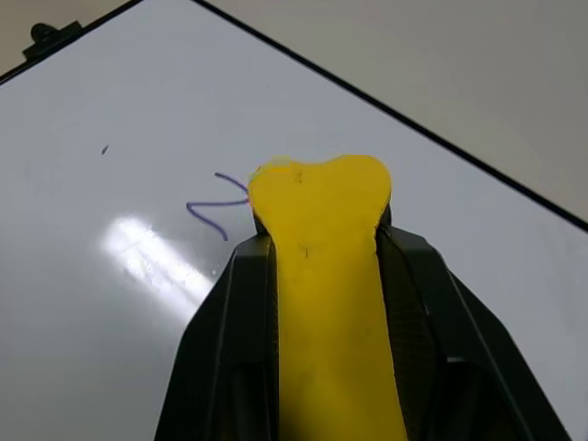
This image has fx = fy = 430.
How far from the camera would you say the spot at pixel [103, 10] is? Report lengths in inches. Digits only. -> 9.3
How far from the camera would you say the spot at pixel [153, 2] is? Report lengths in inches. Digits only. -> 9.2
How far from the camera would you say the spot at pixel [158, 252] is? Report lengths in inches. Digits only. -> 6.6
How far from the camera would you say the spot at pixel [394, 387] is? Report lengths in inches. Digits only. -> 3.3
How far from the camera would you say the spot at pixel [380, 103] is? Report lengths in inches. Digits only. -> 8.1
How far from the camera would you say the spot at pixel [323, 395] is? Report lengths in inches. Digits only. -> 3.3
